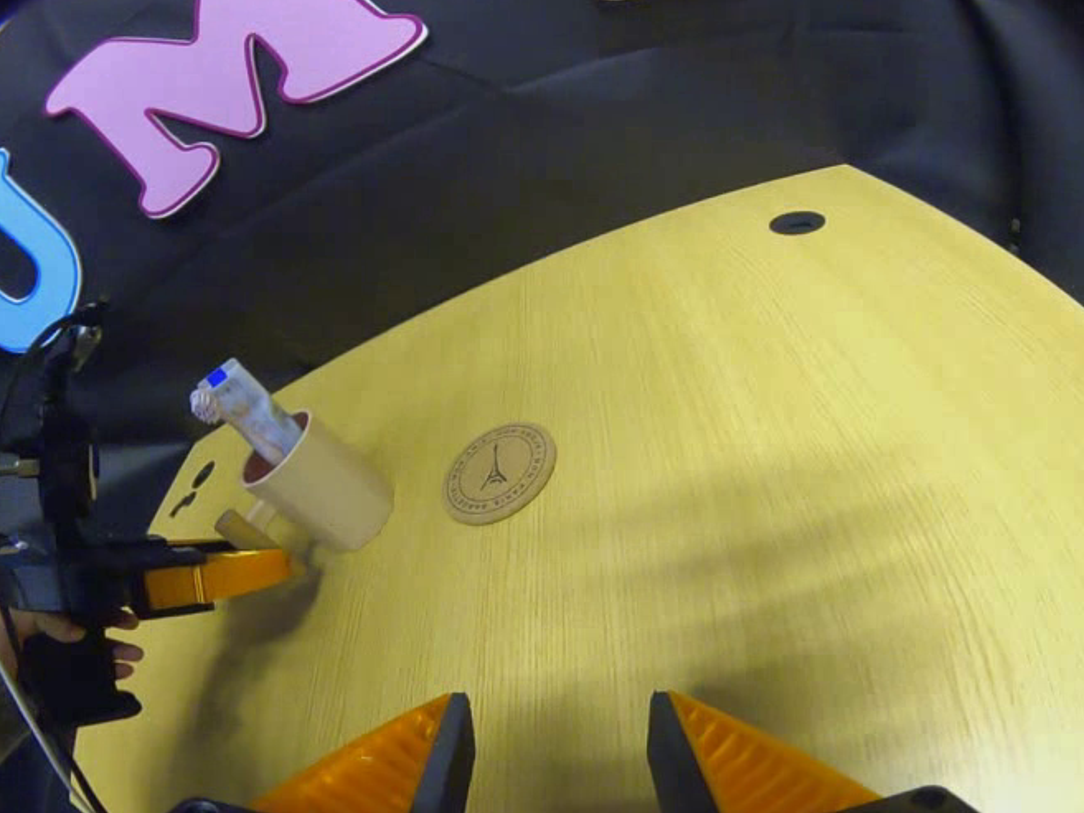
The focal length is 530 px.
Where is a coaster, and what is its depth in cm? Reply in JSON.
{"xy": [500, 472], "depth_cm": 35.2}
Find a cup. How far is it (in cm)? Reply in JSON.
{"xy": [322, 487], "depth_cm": 33.9}
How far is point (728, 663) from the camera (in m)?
0.199
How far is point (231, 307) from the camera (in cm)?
54.3
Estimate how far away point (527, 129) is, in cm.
41.4
